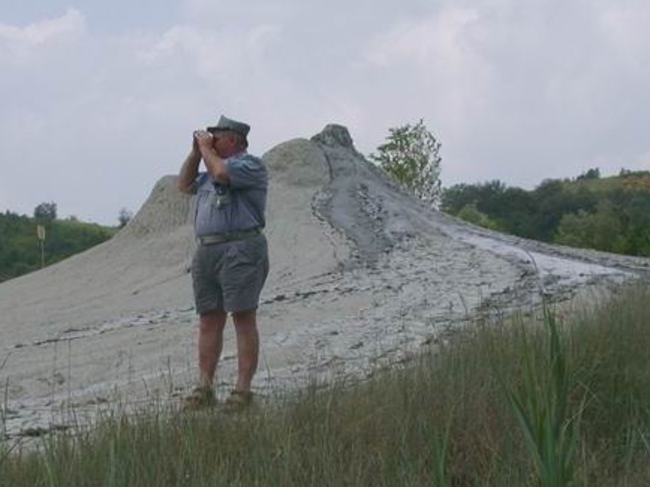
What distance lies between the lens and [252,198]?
6046mm

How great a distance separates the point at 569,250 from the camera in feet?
45.9

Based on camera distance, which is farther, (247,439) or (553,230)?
(553,230)

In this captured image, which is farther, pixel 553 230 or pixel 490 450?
pixel 553 230

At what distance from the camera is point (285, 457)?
11.0 feet

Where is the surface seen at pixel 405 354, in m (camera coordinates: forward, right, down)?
(6.67, 0.49, 0.68)

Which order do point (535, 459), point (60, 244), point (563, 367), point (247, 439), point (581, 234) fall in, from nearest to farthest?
point (535, 459)
point (563, 367)
point (247, 439)
point (581, 234)
point (60, 244)

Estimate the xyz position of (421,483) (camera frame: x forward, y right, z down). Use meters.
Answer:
(3.37, 0.30, 0.75)

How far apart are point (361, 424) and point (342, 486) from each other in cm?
81

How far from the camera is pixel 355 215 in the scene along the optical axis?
556 inches

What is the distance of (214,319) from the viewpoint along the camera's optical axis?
6021mm

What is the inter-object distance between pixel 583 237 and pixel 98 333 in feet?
75.0

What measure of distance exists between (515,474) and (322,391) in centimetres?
160

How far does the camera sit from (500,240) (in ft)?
45.5

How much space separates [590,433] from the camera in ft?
13.9

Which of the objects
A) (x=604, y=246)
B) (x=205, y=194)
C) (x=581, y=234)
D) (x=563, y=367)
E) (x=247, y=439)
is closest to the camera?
(x=563, y=367)

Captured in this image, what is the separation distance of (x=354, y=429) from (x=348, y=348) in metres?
4.13

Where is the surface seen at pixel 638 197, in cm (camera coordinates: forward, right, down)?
(4532, 1265, -184)

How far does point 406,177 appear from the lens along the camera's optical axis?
82.6 feet

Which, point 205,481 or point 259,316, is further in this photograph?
point 259,316

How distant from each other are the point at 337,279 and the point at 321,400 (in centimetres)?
708

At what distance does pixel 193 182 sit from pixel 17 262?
103 feet

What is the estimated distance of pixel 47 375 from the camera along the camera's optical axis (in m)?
8.16
